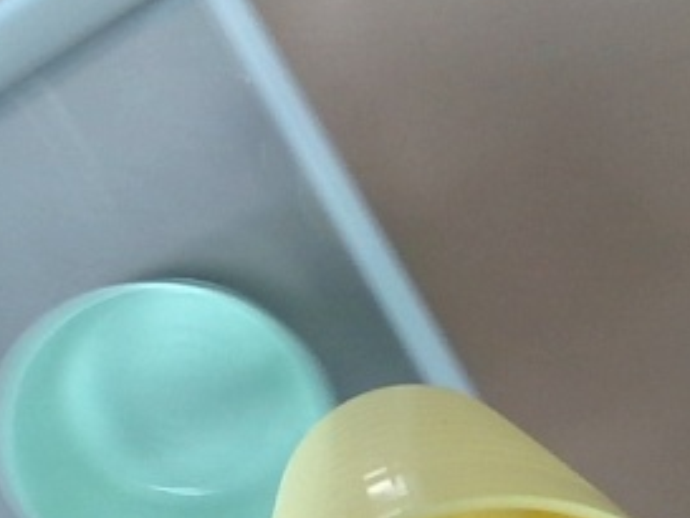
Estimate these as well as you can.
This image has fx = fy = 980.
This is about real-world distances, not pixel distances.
- Distance between the spot at pixel (51, 509) and the spot at pixel (211, 228) please
- Best guess: 13.3 centimetres.
- Work out how far the spot at pixel (51, 509) is from the camera's viewpoint.
- About 38.7 centimetres from the camera.
- Tell me the distance from the viewpoint to the spot at pixel (534, 130).
- The depth is 36.4 centimetres.
- Camera-to-spot at pixel (428, 352) range?
- 38.2 centimetres or so.
